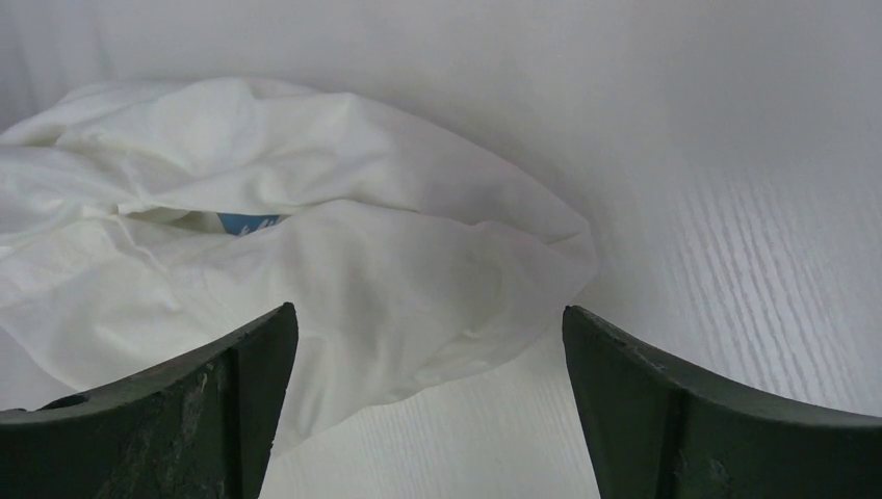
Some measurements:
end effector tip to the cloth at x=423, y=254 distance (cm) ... 4.1
